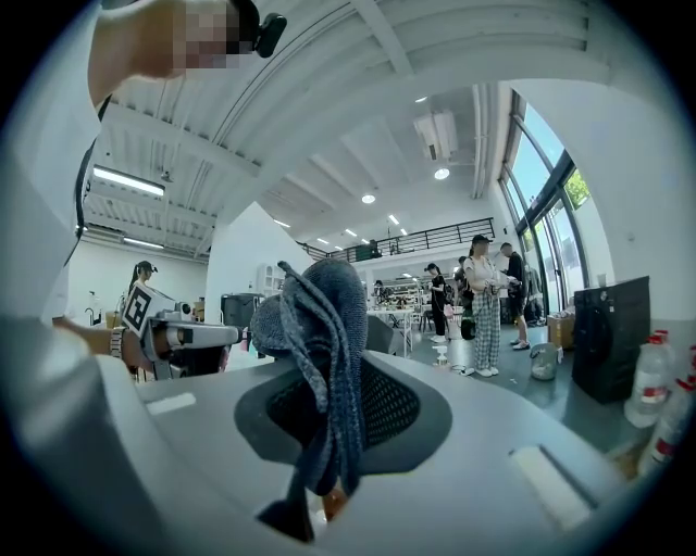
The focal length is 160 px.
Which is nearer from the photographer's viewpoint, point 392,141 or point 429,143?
point 429,143

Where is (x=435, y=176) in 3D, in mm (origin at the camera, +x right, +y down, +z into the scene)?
(3041, -3375, 4851)

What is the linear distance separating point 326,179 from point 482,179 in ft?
20.041

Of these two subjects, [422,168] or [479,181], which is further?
[422,168]

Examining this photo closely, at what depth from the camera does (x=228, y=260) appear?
2.987 meters

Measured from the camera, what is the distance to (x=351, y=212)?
8072mm

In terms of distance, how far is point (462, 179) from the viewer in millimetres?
5337

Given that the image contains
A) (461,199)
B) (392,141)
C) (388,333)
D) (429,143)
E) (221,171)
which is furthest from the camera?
(461,199)

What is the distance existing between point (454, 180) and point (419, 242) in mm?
3062

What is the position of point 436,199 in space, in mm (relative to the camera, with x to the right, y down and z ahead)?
(3720, -3116, 6097)

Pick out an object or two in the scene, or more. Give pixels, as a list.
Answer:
- cloth [315,346]

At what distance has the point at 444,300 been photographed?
3.195m

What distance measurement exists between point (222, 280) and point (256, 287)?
104.3 cm

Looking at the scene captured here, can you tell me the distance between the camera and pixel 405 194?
6853 millimetres

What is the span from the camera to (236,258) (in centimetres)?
318.6

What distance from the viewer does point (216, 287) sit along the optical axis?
2639mm

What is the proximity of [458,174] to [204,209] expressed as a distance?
794.5 centimetres

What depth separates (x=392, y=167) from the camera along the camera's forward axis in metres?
5.820
